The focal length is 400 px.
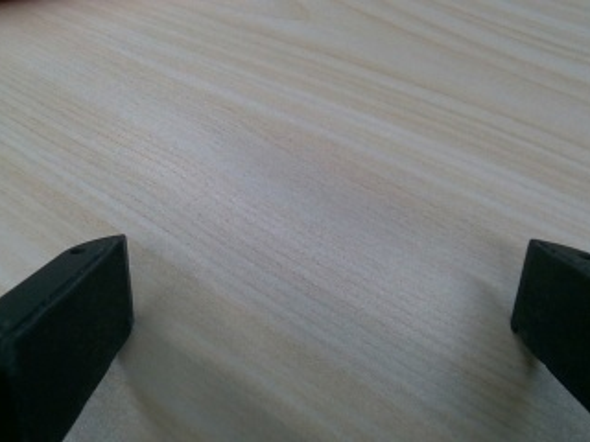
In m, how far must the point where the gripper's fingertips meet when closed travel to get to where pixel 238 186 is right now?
0.027

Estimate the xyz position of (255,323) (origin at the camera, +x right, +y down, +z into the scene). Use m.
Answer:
(-0.010, 0.025, 0.097)

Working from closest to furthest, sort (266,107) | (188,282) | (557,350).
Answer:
(557,350), (188,282), (266,107)

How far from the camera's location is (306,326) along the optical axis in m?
0.097

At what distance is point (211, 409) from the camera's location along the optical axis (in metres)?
0.088

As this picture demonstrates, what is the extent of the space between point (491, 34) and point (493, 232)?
0.083 meters

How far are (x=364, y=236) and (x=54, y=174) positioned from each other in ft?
0.299

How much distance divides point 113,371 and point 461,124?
12.1 cm

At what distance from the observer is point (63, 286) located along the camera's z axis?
0.061 m

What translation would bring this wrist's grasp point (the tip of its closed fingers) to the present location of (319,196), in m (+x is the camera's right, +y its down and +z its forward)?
(0.002, -0.014, 0.002)

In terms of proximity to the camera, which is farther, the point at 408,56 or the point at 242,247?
the point at 408,56

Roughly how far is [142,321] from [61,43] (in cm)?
10.9

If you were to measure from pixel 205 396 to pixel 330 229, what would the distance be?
0.052m

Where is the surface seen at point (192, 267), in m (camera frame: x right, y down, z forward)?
(-0.027, 0.012, 0.103)

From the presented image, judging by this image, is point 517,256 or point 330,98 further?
point 330,98

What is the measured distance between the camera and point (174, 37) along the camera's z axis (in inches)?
5.63

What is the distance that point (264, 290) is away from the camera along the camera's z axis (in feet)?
0.332

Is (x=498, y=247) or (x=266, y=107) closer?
(x=498, y=247)

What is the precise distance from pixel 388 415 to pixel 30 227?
103 mm

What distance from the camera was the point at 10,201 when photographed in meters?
0.110

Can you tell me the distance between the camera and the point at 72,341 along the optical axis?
6.2 cm

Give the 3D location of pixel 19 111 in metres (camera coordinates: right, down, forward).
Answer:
(-0.089, -0.035, 0.125)

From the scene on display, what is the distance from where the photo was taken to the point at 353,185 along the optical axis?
116 millimetres

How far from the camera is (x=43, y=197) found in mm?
111

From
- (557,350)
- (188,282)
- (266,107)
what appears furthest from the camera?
(266,107)

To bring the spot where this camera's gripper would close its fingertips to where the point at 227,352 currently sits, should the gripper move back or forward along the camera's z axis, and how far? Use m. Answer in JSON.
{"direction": "back", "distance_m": 0.019}

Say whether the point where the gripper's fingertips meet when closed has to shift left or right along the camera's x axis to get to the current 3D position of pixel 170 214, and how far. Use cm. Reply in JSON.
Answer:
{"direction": "left", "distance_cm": 4.0}
